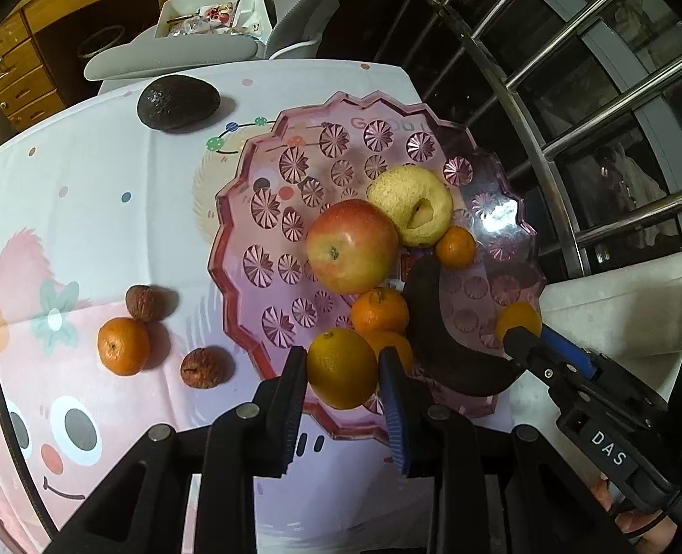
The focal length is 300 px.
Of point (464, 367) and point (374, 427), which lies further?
point (464, 367)

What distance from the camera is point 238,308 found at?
0.535 feet

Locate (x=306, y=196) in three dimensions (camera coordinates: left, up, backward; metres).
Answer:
(0.028, 0.065, -0.232)

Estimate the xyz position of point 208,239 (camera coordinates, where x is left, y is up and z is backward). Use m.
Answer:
(0.111, 0.032, -0.231)

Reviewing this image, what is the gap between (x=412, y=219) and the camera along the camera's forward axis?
226 millimetres

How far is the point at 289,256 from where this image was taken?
22.1 centimetres

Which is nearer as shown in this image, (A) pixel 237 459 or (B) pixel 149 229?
(A) pixel 237 459

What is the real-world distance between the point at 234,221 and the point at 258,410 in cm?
12.9

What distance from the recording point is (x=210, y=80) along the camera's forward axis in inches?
10.22

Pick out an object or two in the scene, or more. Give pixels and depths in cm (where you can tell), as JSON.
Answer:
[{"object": "red apple", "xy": [351, 245], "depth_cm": 19.9}, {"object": "dark banana", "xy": [442, 340], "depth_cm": 21.5}, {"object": "grey chair", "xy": [172, 51], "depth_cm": 23.7}, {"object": "pink scalloped plate", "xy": [244, 225], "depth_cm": 18.3}, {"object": "cartoon-print cloth", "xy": [75, 244]}, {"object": "metal window grille", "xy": [598, 121]}]

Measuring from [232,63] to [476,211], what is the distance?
1.062 feet

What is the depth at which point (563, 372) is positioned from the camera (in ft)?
0.382

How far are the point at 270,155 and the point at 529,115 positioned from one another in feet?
1.169

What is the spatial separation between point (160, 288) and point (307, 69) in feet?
0.962

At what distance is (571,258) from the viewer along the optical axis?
28.4cm

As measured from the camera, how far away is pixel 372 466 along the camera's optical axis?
0.229m

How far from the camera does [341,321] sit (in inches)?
9.25

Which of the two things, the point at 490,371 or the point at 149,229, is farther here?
the point at 149,229
